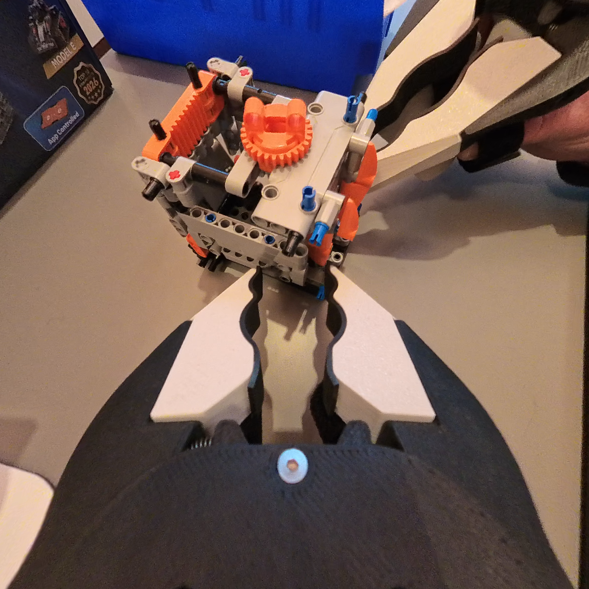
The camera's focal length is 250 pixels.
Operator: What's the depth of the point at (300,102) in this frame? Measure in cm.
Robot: 9.8 centimetres.
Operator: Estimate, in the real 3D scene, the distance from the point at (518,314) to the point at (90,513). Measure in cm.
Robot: 24.6 centimetres.
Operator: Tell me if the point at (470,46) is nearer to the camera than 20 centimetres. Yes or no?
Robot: Yes.
